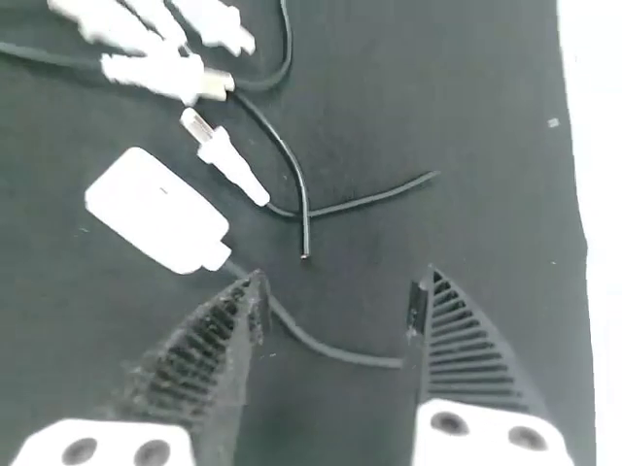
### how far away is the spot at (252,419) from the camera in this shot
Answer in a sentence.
Seen from the camera, the spot at (252,419) lies at a depth of 21.7cm.

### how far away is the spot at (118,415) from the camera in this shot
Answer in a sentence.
Seen from the camera, the spot at (118,415) lies at a depth of 7.9cm.

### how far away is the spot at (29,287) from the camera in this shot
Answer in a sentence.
Seen from the camera, the spot at (29,287) lies at a depth of 17.2cm.

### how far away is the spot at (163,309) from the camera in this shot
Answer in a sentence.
Seen from the camera, the spot at (163,309) lies at a depth of 20.0cm.

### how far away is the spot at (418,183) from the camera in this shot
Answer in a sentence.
Seen from the camera, the spot at (418,183) lies at a depth of 30.0cm.

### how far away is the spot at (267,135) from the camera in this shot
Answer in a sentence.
Seen from the camera, the spot at (267,135) lies at a depth of 24.1cm.

